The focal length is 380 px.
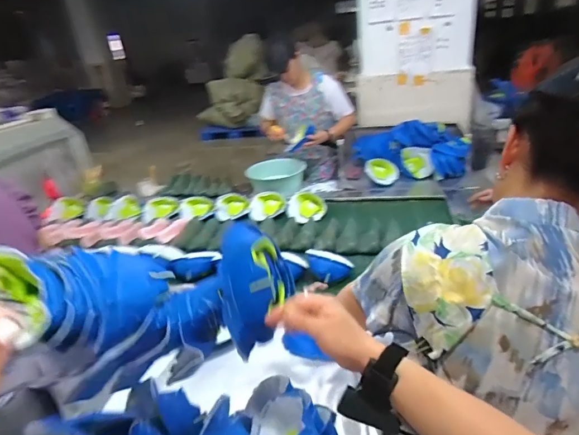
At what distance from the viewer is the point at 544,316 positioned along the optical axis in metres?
0.444

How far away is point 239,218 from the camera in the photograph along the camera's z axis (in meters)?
1.857

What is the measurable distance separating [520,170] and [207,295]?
497 millimetres

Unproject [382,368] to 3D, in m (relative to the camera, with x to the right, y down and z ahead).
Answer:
(0.101, 0.162, 0.394)

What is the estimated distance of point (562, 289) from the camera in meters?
0.437

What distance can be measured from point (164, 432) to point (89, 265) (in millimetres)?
385

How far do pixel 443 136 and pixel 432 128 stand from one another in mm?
83

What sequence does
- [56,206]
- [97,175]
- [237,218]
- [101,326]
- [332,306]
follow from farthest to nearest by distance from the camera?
[97,175]
[56,206]
[237,218]
[101,326]
[332,306]

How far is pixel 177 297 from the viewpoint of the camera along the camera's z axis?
22.79 inches

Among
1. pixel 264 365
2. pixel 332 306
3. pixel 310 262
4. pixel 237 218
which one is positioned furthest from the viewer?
pixel 237 218

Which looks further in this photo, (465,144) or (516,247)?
(465,144)

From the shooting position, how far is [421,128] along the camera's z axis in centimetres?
213.0

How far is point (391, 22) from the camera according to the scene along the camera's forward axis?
7.317 feet

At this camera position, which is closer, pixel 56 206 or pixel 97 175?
pixel 56 206

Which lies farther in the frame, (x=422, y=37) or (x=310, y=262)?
(x=422, y=37)

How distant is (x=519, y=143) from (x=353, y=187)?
1605 millimetres

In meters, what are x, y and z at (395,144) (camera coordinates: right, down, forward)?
(0.614, -0.421, 2.139)

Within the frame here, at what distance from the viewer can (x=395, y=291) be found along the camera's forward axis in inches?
22.91

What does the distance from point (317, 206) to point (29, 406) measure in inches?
51.07

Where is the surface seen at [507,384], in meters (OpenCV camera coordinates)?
(0.283, 0.217, 0.460)

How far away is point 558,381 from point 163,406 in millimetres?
676

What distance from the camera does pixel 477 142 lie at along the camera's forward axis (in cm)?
245.7

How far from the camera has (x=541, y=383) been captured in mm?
443
